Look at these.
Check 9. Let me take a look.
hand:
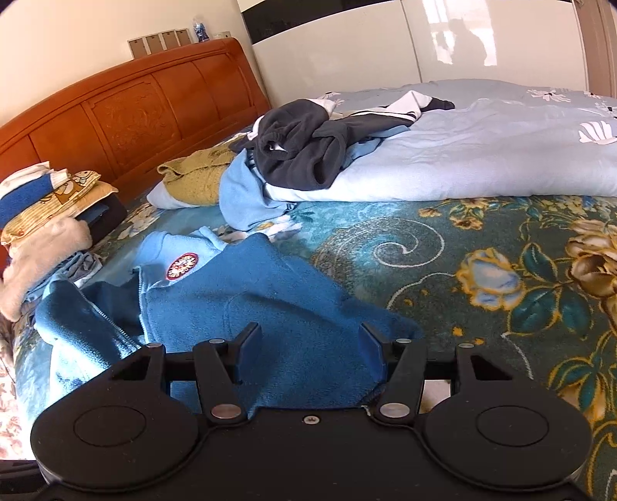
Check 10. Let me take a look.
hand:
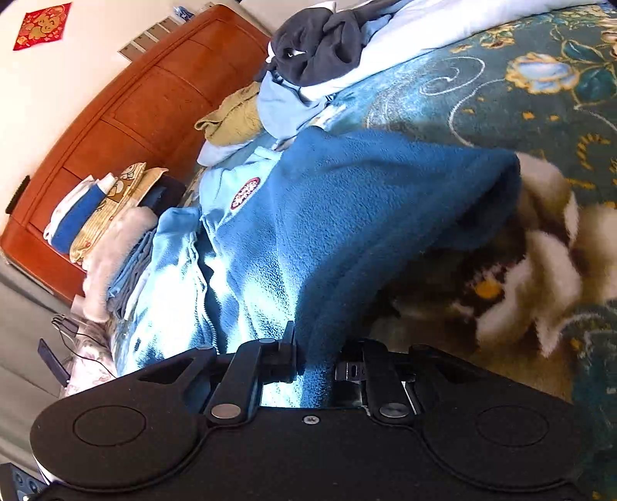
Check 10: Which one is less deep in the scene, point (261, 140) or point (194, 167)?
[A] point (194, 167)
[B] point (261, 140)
[B] point (261, 140)
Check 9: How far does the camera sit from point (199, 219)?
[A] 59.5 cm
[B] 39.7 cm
[A] 59.5 cm
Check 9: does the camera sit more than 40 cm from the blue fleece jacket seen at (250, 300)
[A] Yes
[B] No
[B] No
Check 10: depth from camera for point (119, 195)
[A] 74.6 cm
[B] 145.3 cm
[A] 74.6 cm
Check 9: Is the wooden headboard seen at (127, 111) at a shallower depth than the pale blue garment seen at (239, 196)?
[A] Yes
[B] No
[B] No
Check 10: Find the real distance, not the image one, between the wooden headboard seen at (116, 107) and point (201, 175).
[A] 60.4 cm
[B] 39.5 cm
[A] 60.4 cm
